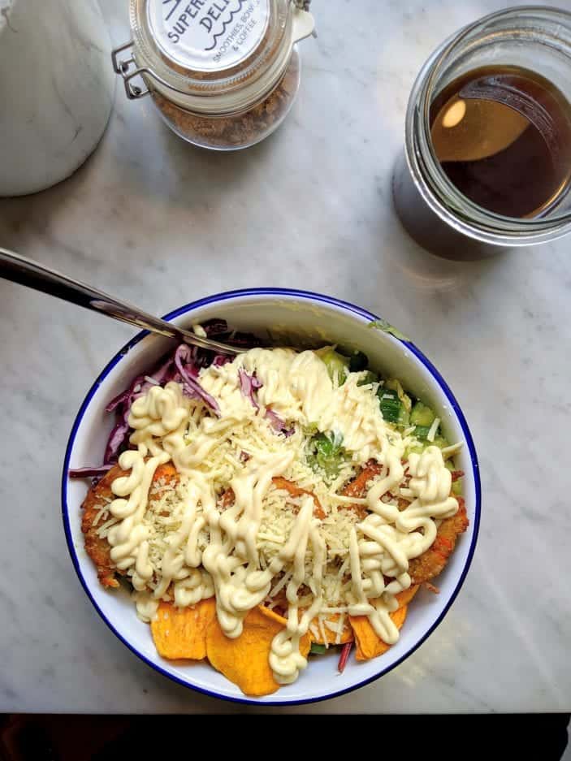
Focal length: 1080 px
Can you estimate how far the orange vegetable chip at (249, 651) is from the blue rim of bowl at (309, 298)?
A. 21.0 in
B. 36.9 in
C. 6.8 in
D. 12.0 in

C

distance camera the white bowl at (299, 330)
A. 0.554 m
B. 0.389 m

A

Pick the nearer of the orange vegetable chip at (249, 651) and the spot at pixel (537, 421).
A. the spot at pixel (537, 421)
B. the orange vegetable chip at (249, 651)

B

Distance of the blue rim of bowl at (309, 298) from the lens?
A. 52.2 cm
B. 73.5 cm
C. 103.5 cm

A

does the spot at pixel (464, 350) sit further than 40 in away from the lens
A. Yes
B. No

B

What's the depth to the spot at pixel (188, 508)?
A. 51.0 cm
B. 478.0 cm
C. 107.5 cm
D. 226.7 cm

A

